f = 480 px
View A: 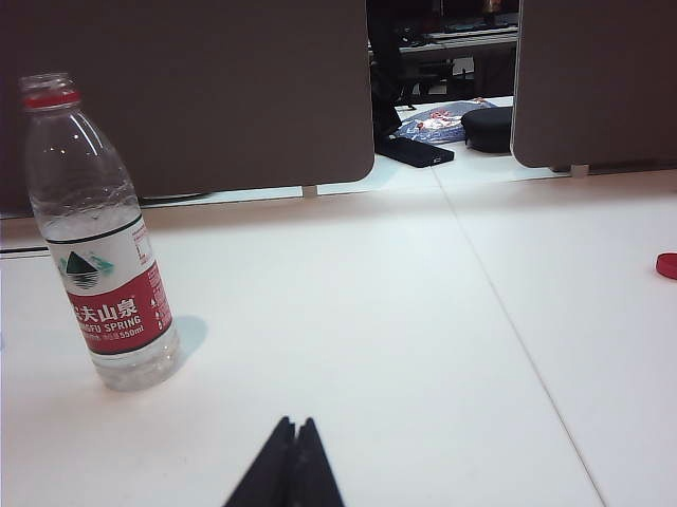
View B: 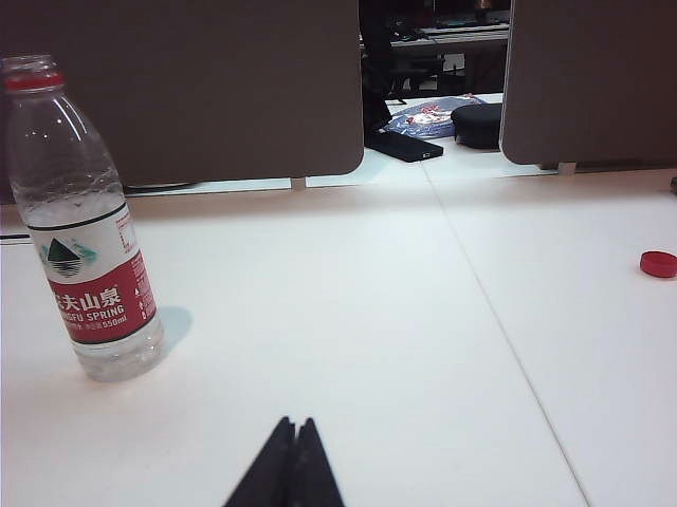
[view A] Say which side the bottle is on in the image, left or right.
left

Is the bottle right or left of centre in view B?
left

